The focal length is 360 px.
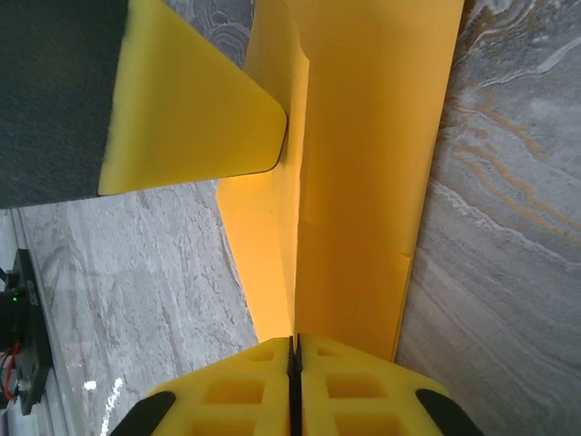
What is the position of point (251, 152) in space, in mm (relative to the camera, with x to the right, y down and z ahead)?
(-9, -15, 82)

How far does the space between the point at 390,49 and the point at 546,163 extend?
48 millimetres

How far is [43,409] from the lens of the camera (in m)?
0.31

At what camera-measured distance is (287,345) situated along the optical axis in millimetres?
83

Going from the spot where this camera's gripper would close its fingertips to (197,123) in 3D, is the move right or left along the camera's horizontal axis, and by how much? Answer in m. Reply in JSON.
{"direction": "left", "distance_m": 0.019}

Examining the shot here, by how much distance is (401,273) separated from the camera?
0.296 ft

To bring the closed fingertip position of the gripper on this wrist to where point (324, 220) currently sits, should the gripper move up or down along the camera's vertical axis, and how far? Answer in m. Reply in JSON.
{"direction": "up", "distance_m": 0.035}

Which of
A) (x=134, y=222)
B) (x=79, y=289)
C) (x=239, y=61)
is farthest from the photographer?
(x=79, y=289)

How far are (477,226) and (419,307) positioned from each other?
2.4 cm

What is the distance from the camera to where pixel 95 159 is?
0.06 m

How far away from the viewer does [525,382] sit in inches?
2.80

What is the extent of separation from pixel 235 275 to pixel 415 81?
9.4 centimetres

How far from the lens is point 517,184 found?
0.249 ft

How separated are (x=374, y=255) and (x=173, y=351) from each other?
119mm

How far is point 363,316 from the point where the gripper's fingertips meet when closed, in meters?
0.02

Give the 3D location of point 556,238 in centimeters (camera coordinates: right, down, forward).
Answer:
(5.3, 0.4, 7.0)

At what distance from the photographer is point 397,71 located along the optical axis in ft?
0.31

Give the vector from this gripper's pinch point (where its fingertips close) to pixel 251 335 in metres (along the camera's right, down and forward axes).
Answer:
(-0.016, 0.008, 0.037)

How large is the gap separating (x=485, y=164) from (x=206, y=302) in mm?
119

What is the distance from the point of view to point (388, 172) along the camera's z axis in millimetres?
94

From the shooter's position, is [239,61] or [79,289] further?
[79,289]

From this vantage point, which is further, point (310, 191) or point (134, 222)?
point (134, 222)

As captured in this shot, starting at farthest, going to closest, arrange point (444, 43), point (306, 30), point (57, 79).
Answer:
point (306, 30) → point (444, 43) → point (57, 79)

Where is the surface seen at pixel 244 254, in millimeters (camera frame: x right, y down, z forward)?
(-18, 14, 136)

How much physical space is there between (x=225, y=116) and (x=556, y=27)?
0.236 ft

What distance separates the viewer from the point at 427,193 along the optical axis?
0.09 meters

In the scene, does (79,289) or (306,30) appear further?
(79,289)
